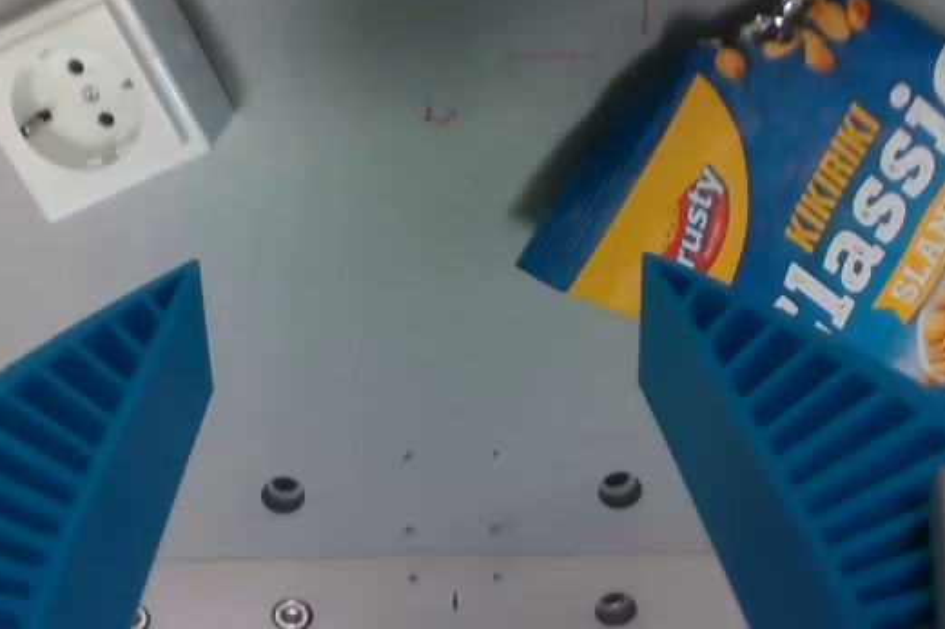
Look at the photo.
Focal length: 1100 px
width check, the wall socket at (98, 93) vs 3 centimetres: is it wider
yes
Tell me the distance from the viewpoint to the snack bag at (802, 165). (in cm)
That's 37.4 centimetres.
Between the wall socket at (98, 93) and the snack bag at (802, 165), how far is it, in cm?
Close to 23.6 centimetres.
